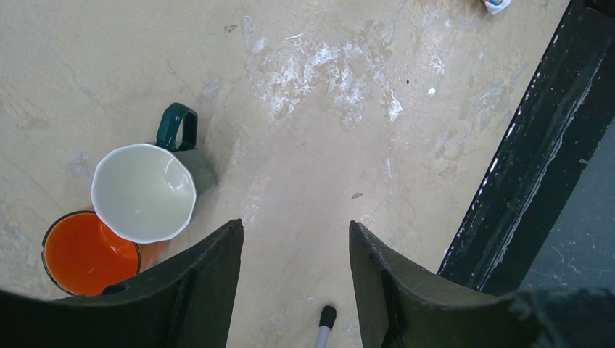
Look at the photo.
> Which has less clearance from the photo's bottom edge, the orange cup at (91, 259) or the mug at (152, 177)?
The orange cup.
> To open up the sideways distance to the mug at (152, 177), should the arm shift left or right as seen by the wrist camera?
Right.
